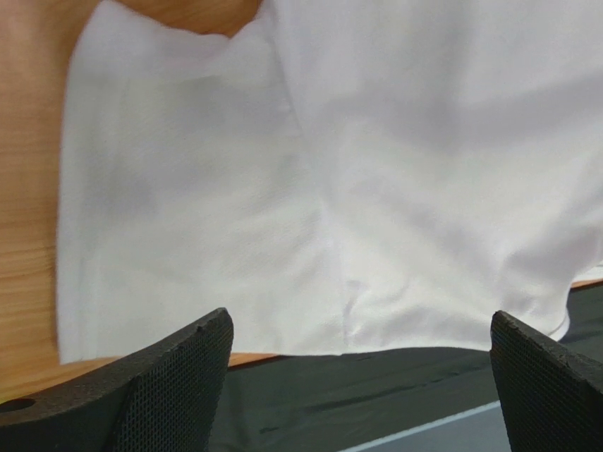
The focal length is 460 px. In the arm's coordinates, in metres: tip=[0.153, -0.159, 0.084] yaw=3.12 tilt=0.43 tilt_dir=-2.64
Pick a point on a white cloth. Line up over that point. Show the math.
White cloth: at (360, 173)
Where the gripper would land: (296, 199)
Error right in the picture: about 0.031 m
Error up in the picture: about 0.008 m
Picture right, in the arm's axes = (cos(yaw), sin(yaw)) = (cos(3.12), sin(3.12)) = (-1.000, 0.022)
Picture up, in the arm's axes = (-sin(yaw), cos(yaw)) = (-0.022, -1.000)
Move = error right * picture right + error up * picture up = 0.031 * (-1.000, 0.022) + 0.008 * (-0.022, -1.000) = (-0.031, -0.007) m
Goal = tip + move = (0.153, -0.159) + (-0.031, -0.007) = (0.122, -0.166) m
Distance to move = sqrt((-0.031)^2 + (-0.007)^2) = 0.032 m
Lined up before the move (within 0.02 m)? 0.032 >= 0.02, so no
